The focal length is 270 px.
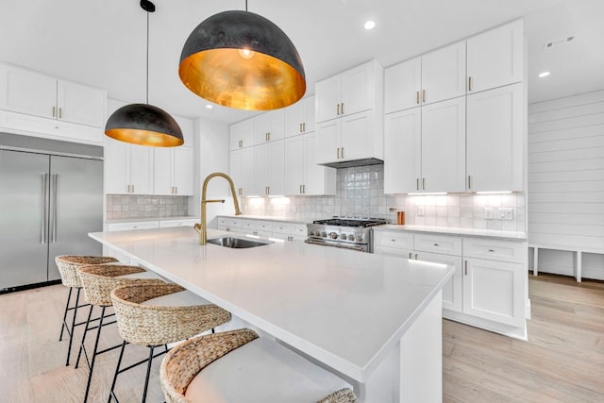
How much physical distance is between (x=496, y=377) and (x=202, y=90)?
2.59m

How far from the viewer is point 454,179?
9.09ft

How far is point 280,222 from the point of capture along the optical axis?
4105mm

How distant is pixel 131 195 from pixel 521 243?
5404mm

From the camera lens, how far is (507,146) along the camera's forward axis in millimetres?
2477

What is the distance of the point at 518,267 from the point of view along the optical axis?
2248 mm

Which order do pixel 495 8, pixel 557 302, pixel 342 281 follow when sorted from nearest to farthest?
pixel 342 281
pixel 495 8
pixel 557 302

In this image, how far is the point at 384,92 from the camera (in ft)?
10.8

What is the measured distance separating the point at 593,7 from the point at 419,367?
125 inches

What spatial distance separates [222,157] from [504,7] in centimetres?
460

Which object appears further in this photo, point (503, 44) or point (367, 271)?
point (503, 44)

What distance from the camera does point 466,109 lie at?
2.69 m

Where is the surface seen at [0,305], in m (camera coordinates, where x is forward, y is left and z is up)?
(2.93, 3.26, -1.12)

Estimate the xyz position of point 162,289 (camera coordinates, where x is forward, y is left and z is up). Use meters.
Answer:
(1.47, 0.76, -0.48)

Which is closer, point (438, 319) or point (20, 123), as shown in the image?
point (438, 319)

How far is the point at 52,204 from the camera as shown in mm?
3496

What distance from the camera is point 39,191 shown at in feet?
11.2

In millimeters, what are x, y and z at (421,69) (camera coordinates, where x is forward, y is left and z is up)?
(2969, -1309, 1449)

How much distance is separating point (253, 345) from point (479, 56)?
124 inches

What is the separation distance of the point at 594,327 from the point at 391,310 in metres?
3.02

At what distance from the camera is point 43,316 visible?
8.80 ft

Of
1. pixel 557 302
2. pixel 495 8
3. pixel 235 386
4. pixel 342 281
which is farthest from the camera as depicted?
pixel 557 302

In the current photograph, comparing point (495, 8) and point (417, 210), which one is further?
point (417, 210)
